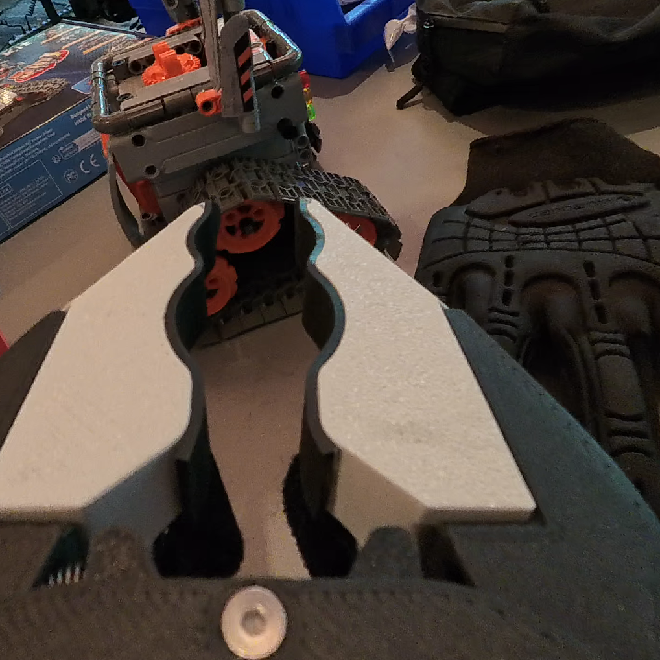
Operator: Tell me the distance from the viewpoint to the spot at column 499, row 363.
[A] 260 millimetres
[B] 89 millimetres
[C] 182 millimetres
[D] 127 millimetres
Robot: [B] 89 millimetres
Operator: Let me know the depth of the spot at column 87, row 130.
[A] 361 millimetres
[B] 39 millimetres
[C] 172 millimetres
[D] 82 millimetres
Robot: [A] 361 millimetres
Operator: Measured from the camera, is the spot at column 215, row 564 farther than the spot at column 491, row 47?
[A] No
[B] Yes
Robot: [A] No
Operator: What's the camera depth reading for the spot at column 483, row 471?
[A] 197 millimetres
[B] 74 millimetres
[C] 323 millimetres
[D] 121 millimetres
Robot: [B] 74 millimetres
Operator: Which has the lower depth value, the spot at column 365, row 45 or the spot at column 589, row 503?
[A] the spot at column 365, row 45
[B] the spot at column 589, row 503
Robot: [B] the spot at column 589, row 503
